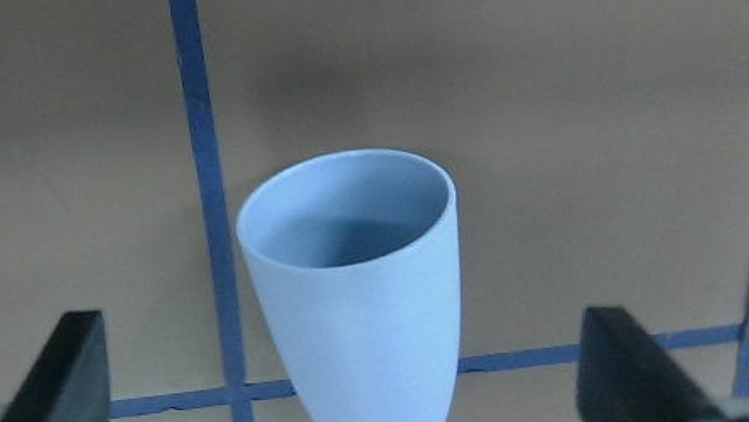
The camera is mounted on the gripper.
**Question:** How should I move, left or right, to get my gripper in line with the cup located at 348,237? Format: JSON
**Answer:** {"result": "right"}

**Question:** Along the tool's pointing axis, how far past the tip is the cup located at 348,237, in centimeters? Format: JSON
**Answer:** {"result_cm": 16.1}

